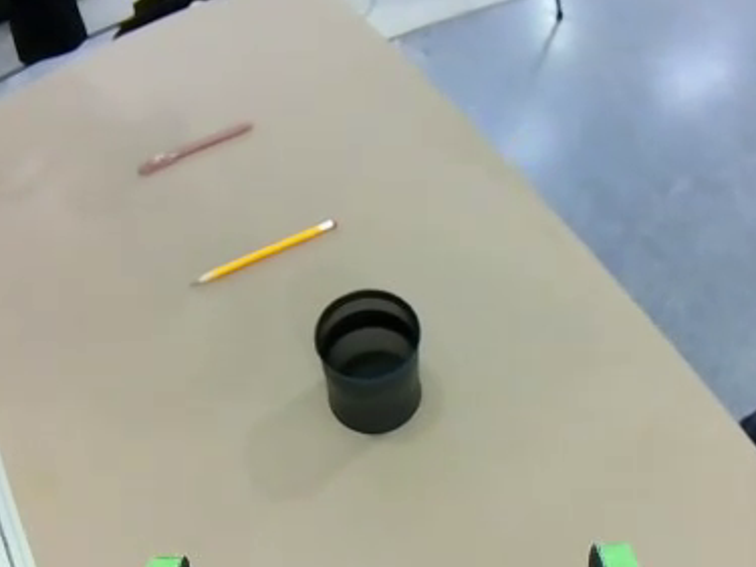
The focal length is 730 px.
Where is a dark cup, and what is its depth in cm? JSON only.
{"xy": [367, 331], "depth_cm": 61.4}
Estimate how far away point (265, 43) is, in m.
0.908
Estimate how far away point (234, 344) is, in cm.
67.7
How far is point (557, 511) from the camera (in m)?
0.579
